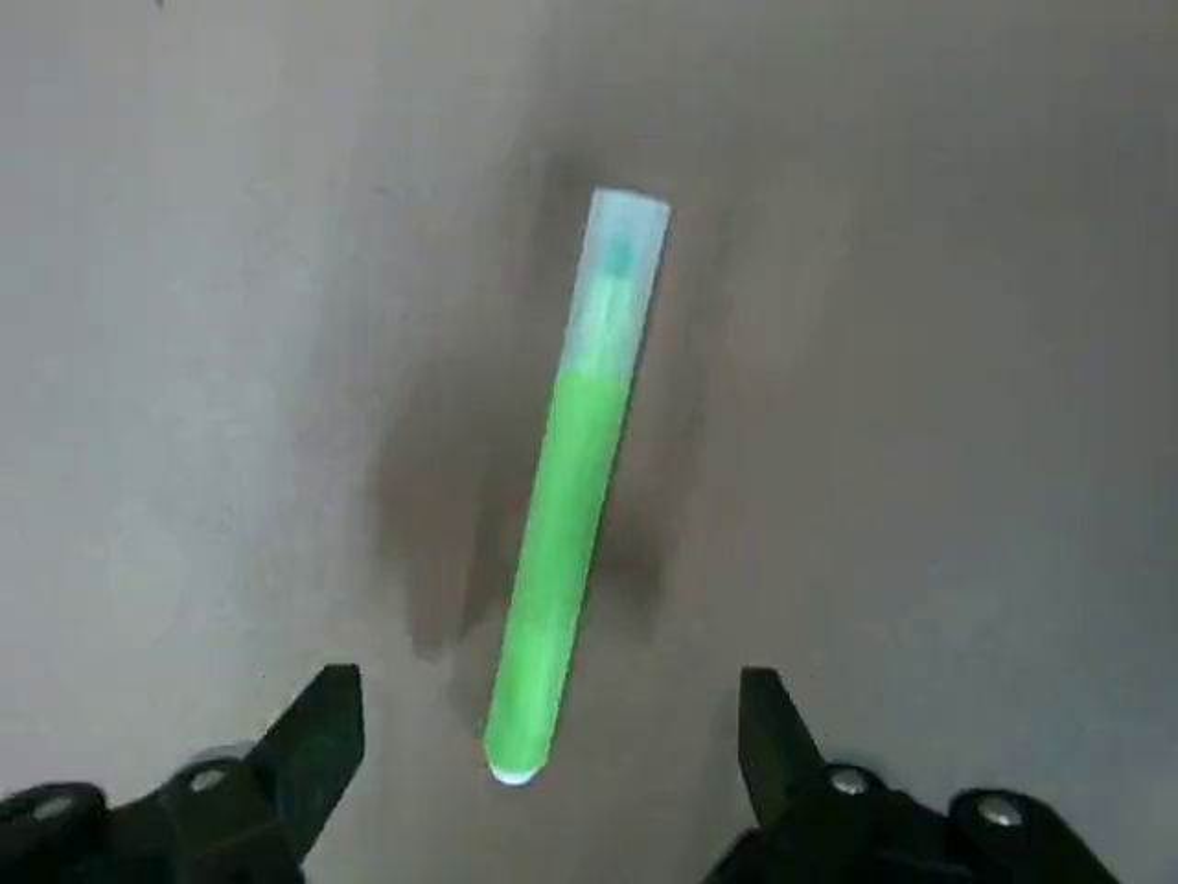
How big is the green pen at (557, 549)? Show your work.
Actual size ≈ 13.1 cm
Endpoints: (509, 782), (633, 193)
Size in the image = √((633 − 509)² + (782 − 193)²) = 602 px
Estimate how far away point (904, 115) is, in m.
0.139
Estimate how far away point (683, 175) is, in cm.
14.3
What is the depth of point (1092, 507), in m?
0.159
